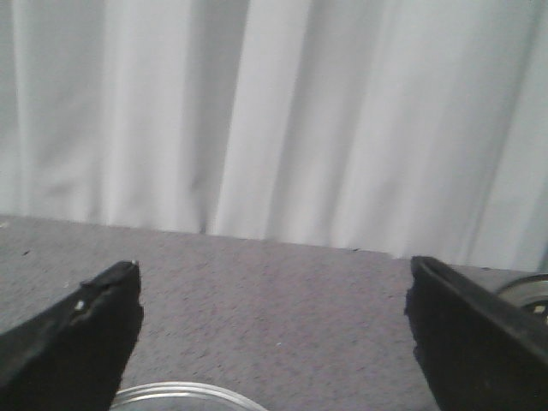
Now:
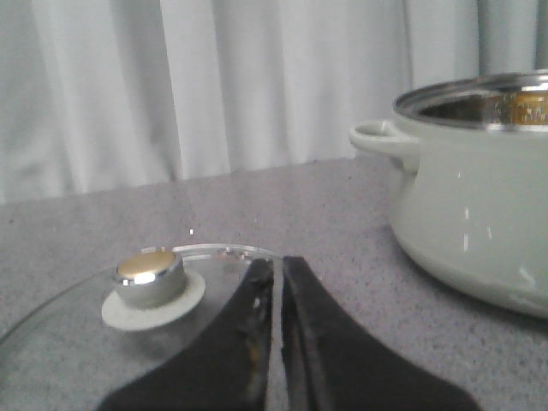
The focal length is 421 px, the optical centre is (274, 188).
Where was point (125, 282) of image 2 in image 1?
out of view
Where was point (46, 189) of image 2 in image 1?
[72, 210]
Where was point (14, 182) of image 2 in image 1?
[40, 196]
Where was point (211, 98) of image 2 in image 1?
[264, 163]
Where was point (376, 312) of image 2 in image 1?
out of view
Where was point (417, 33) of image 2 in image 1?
[508, 149]
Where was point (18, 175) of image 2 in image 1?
[46, 190]
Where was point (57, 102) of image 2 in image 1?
[103, 126]
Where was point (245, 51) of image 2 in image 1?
[313, 123]
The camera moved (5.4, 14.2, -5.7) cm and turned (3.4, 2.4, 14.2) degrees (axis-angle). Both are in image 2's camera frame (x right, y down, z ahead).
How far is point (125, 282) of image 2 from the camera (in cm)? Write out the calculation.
In image 1: out of view, so can't triangulate
Depth ≈ 27.1 cm
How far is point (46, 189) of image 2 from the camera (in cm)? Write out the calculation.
In image 1: (72, 210)
Lens distortion: small
Without the rotation = (72, 210) rotated by (-3.4, -2.4, -14.2) degrees = (63, 288)
Parallax in y = 288 - 189 = 99 px
Pixels from centre = 288 - 188 = 100 px
Depth = (focal length * move down - pixels from centre * move ahead) / parallax = (421 * 14.2 - 100 * (-5.7)) / 99 = (5978.2 - (-570)) / 99 = 6548.2 / 99 = 66.1 cm
